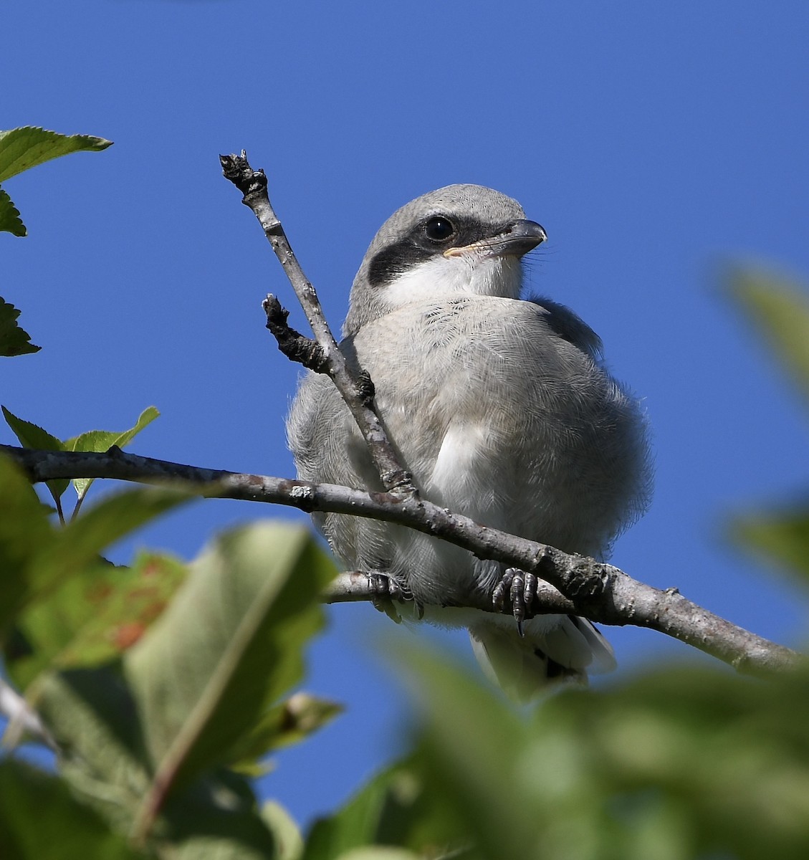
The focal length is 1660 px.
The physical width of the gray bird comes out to 8.5 centimeters.
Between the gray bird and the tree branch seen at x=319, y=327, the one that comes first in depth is the tree branch.
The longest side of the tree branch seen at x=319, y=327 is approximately 7.9 centimeters.
